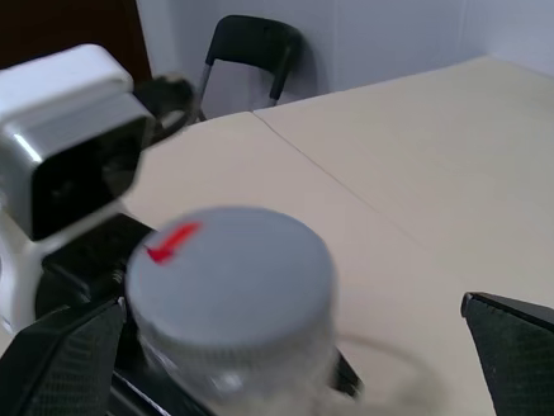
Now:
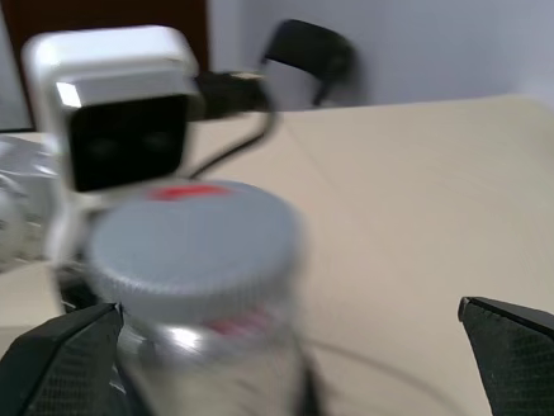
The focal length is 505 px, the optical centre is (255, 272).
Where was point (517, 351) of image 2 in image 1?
on the gripper
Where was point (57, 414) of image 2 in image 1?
on the gripper
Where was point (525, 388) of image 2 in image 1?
on the gripper
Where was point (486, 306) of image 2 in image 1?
on the gripper
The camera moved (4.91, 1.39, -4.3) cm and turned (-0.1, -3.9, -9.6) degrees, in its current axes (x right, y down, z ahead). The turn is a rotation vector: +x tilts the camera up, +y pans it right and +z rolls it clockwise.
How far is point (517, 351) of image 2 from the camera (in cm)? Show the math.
Same point in image 1: it moves with the camera, so can't triangulate
Estimated depth ~ 8.3 cm
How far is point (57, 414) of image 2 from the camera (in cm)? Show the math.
Same point in image 1: it moves with the camera, so can't triangulate
Estimated depth ~ 7.0 cm
